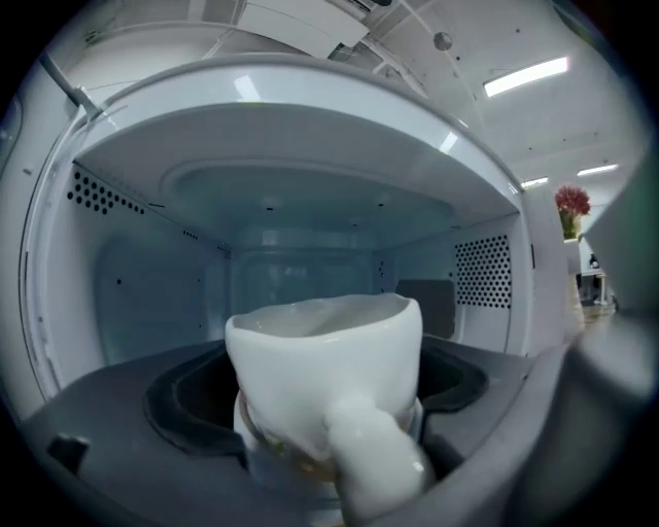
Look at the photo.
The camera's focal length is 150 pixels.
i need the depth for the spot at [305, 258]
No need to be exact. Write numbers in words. twenty-nine centimetres
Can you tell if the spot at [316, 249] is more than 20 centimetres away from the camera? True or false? true
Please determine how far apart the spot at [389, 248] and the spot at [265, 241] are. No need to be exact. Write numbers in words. twenty-two centimetres
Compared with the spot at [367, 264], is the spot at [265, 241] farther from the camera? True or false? false
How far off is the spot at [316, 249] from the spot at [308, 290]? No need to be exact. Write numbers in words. eight centimetres
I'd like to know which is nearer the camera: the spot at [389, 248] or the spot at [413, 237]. the spot at [413, 237]
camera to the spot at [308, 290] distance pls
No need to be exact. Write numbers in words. twenty-nine centimetres
